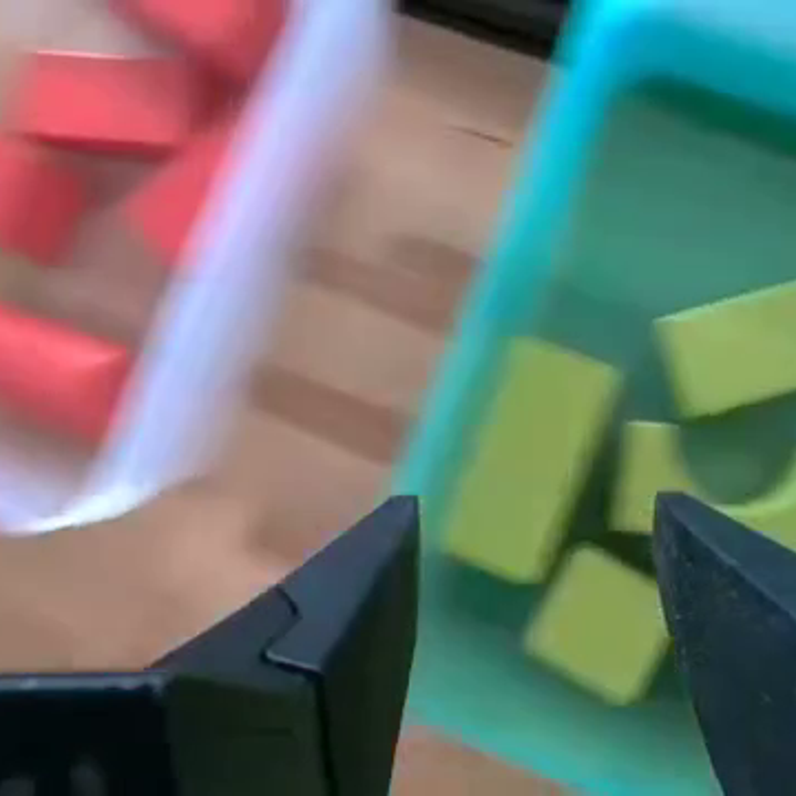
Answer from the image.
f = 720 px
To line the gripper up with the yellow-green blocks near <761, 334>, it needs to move 6.7 centimetres to the right.
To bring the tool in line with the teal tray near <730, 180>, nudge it right.
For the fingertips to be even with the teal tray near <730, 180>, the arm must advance 13.9 centimetres.
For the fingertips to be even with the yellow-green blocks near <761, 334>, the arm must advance 9.2 centimetres.
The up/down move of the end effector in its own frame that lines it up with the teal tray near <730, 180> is 4.2 centimetres up.
